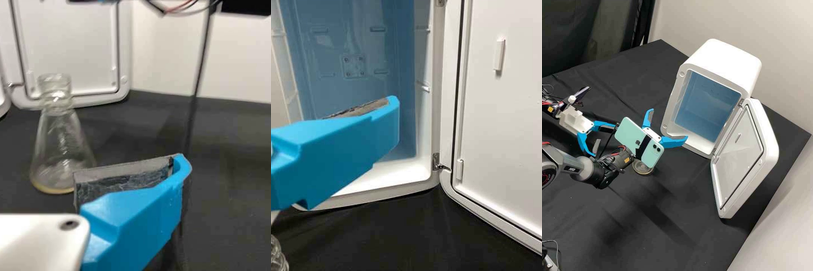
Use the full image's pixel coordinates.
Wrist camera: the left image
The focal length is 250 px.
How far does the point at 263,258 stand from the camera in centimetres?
23.0

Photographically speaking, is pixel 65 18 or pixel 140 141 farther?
pixel 65 18

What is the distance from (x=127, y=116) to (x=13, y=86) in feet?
0.80

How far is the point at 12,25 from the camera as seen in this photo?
0.50 meters

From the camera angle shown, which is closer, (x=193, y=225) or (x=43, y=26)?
(x=193, y=225)

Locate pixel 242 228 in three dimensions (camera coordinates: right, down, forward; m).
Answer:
(0.112, 0.097, 0.263)

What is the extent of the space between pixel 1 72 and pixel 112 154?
0.30 m

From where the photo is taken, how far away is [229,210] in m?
0.29

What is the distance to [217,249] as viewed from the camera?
239 millimetres

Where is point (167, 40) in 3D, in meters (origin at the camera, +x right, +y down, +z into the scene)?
(0.085, -0.250, 0.669)

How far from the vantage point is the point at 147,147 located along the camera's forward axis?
42.4 cm

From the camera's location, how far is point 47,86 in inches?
11.08

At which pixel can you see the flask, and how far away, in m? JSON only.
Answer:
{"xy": [59, 136], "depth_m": 0.296}

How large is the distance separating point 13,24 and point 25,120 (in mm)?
185

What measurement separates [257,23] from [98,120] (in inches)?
17.20

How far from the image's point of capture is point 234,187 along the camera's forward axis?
326 millimetres

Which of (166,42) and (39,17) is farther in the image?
(166,42)

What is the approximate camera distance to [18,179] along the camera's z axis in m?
0.34
